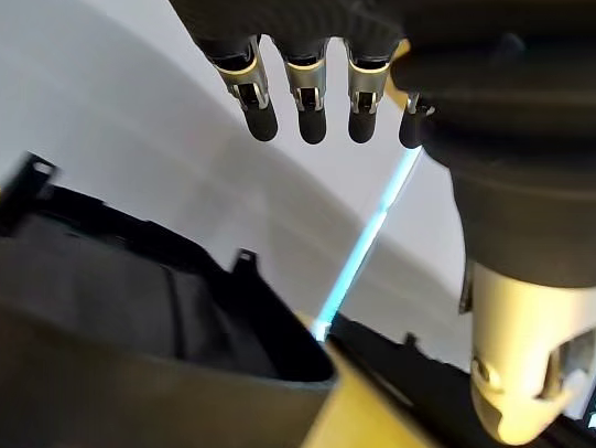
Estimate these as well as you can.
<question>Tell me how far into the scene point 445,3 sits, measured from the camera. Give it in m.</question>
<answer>About 0.052 m</answer>
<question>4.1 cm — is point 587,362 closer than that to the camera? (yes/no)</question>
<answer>No</answer>
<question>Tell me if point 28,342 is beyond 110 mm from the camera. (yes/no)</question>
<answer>No</answer>
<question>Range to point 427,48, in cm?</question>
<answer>About 6.0 cm</answer>
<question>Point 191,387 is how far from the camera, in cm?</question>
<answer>About 9.2 cm</answer>
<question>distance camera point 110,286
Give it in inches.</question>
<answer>About 8.8 in</answer>
